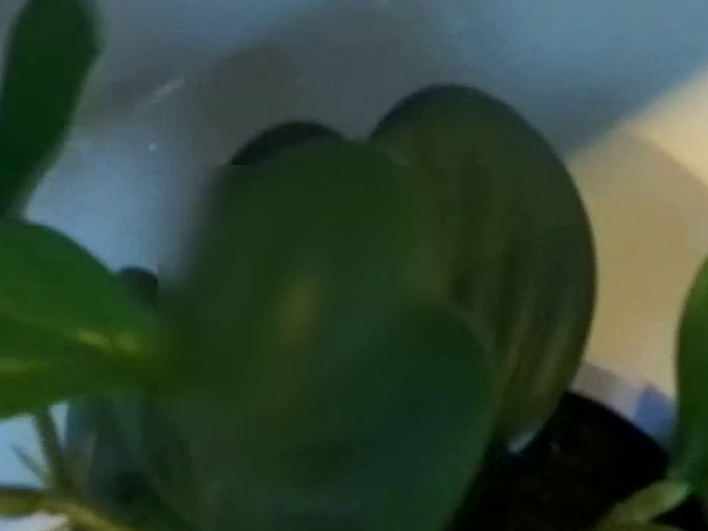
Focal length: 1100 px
Next, the distance between the spot at pixel [356, 99] and the spot at pixel [617, 113]. Measure in mm.
47 mm.
Find the distance between the spot at pixel [333, 134] and the camera. Measure in mm.
202 mm.
Please report the distance between the lens and the spot at pixel [356, 99]. Measure in mm.
202 mm.
Distance of the spot at pixel [617, 113] from the lens, in mm?
199 mm.
